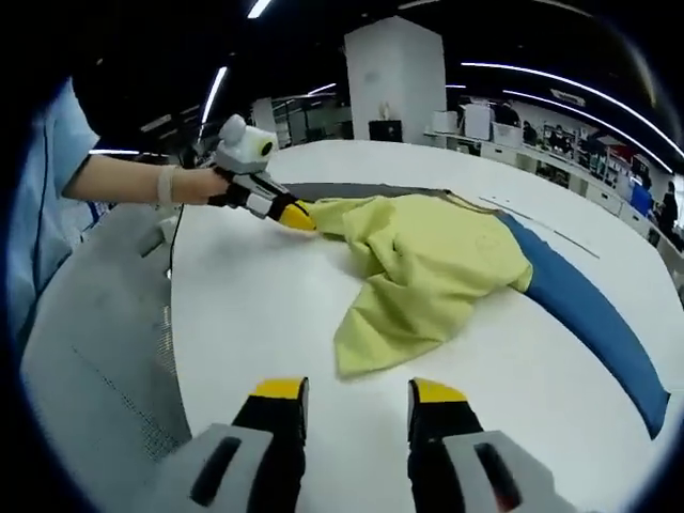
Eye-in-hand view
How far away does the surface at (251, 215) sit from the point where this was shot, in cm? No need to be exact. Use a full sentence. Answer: The surface at (251, 215) lies at roughly 41 cm from the camera.
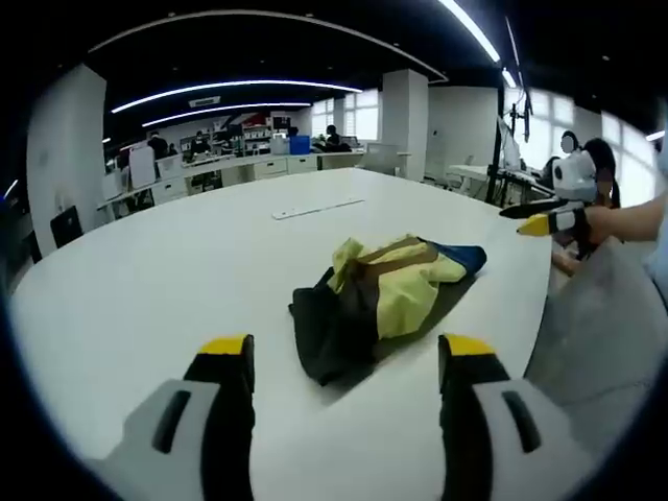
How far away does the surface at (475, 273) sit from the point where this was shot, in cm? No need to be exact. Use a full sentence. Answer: The surface at (475, 273) lies at roughly 33 cm from the camera.
